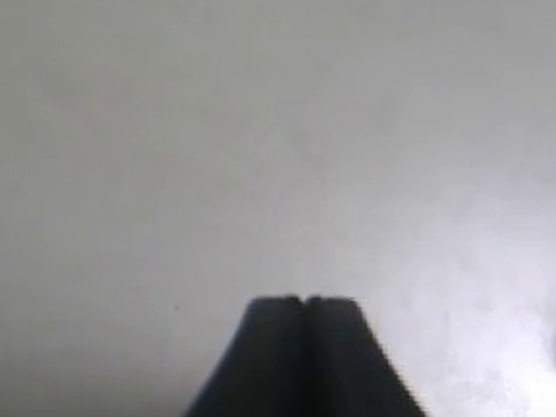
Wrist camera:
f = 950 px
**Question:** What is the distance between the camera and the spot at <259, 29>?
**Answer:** 28.3 cm

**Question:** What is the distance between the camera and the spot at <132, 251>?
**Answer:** 25.1 cm

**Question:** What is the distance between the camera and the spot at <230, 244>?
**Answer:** 27.6 cm

